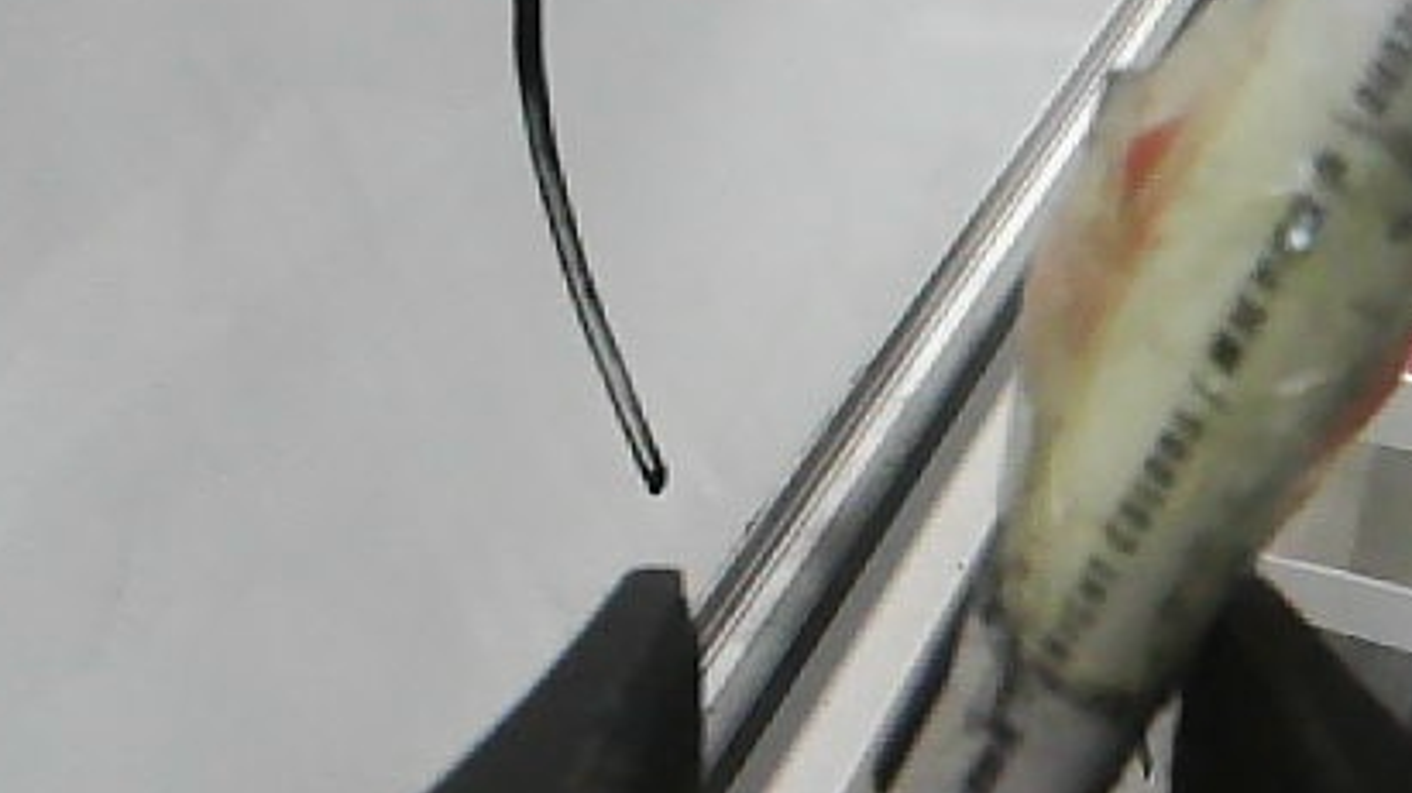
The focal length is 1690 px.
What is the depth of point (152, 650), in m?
0.17
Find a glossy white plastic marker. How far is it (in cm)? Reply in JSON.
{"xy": [1272, 193], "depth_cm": 9.4}
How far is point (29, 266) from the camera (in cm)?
15.0
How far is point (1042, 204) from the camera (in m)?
0.33
